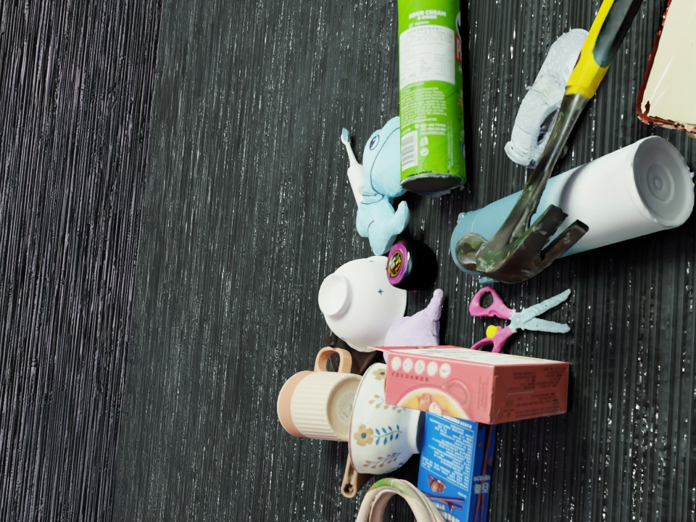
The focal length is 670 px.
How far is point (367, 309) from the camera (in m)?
0.752
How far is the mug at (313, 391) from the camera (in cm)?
81.9
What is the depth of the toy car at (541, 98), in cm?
56.4
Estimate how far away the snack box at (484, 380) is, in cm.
53.9
